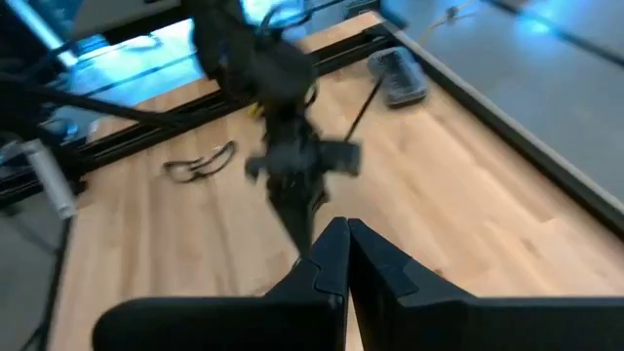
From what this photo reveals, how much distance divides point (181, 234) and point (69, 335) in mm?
195

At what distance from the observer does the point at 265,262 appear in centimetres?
44.3

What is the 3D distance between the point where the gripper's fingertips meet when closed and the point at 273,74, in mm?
243

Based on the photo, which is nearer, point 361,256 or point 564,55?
point 361,256

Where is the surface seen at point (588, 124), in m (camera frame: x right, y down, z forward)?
(1.232, -0.237, 1.419)

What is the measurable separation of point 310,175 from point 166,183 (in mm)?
365

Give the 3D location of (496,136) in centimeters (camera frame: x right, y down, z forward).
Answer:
(28.4, -6.2, 49.7)

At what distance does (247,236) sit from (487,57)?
1952 mm

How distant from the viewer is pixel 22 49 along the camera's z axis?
224.2 centimetres

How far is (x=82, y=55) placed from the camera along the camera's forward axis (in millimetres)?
2783

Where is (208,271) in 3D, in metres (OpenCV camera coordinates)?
(-0.158, 0.138, 0.453)

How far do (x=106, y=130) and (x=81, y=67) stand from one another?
2.769 meters

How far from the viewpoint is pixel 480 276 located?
376 mm

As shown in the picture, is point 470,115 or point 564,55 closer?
point 470,115

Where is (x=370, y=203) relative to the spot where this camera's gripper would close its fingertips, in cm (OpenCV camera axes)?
(6.7, 2.1, 35.9)

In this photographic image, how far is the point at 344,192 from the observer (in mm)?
489

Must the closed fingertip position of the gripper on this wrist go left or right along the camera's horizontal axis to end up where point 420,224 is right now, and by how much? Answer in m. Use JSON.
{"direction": "right", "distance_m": 0.131}

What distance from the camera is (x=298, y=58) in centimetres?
32.0

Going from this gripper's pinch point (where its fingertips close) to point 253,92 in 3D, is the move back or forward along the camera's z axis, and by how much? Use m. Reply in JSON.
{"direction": "forward", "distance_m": 0.254}

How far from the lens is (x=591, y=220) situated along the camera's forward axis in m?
0.389

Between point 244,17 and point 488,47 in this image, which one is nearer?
point 244,17

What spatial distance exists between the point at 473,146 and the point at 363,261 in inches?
18.95

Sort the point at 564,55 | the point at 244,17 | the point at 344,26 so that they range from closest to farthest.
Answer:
the point at 244,17 < the point at 344,26 < the point at 564,55

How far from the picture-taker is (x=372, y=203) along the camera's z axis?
0.467 m

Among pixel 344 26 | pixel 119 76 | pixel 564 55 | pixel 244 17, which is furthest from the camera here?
pixel 119 76

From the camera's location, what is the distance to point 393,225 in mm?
438

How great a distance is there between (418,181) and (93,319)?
0.512 metres
